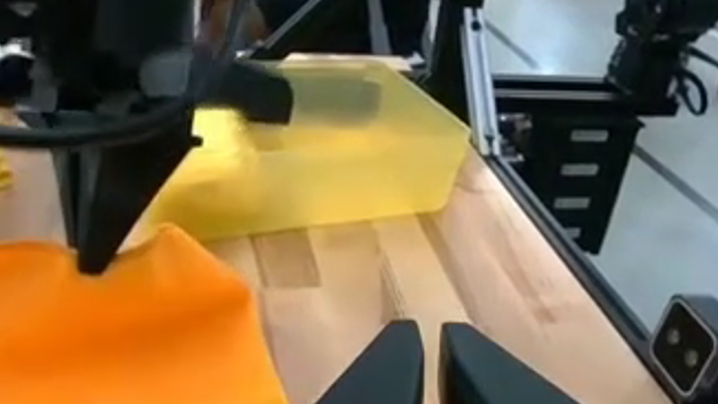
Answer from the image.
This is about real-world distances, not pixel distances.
I want to know how far point <674, 215> is from point <566, 87>. A rough figure will do.
=> 198 cm.
How far apart are point <85, 215> and point <268, 102> in real space, point to point? A rough figure will do.
=> 9 cm.
Please verify whether the lens is less than 6 cm from point <416, 383>. True or false?
=> False.
